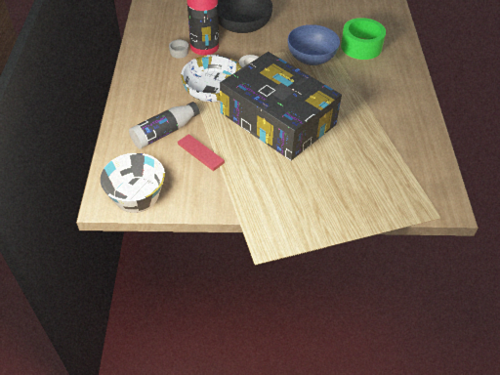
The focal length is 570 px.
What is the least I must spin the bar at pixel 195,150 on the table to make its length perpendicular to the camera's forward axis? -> 44°
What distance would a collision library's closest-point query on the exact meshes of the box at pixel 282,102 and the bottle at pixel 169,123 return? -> 47 mm
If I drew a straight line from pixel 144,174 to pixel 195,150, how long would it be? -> 115 mm
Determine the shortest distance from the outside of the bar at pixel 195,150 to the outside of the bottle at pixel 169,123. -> 21 mm
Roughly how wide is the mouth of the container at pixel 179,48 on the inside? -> 39 mm
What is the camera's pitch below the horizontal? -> 50°
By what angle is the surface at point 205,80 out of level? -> 0°
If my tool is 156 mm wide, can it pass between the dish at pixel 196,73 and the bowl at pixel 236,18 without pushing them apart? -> nope
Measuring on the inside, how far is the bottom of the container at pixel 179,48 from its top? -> 15 mm
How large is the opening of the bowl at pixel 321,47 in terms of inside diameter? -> 115 mm
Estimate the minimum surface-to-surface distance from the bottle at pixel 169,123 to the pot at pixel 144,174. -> 58 mm
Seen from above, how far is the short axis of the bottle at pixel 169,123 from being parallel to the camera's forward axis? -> 39°
